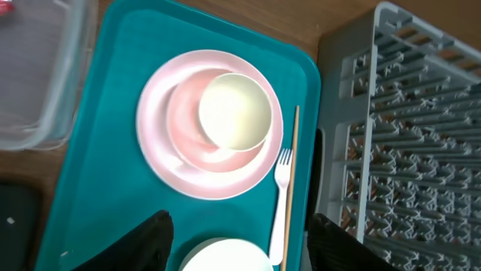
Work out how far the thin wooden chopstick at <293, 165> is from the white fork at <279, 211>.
Going straight from the thin wooden chopstick to the white fork covers 7 centimeters.
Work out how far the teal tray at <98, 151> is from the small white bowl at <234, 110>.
Going straight from the teal tray to the small white bowl at <234, 110> covers 16 centimeters.
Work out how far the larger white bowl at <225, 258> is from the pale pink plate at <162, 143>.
Going straight from the larger white bowl at <225, 258> to the pale pink plate covers 15 centimeters.
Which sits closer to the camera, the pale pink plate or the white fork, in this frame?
Between the pale pink plate and the white fork, the one closer to the camera is the pale pink plate.
